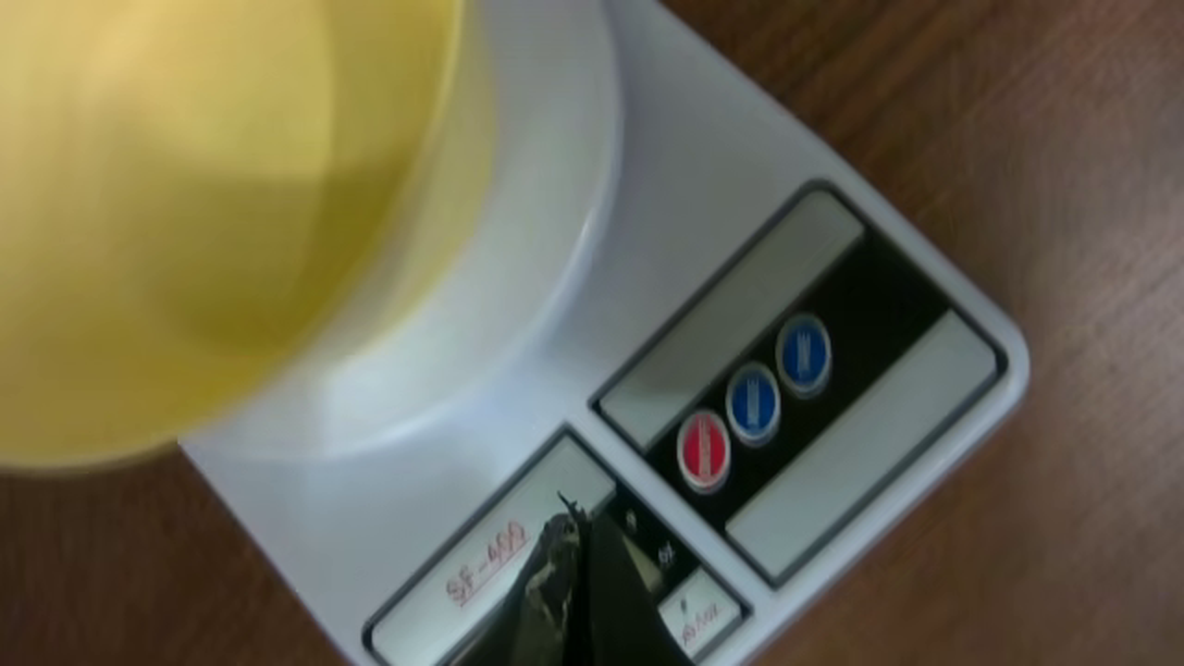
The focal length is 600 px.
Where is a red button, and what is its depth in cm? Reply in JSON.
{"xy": [705, 446], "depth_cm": 12.5}
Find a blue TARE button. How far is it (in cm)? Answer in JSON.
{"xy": [803, 343], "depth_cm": 12.3}
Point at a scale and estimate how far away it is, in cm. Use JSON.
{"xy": [737, 369], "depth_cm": 12.4}
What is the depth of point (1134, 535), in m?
0.127
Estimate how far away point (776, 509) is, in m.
0.124
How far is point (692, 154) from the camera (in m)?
0.127
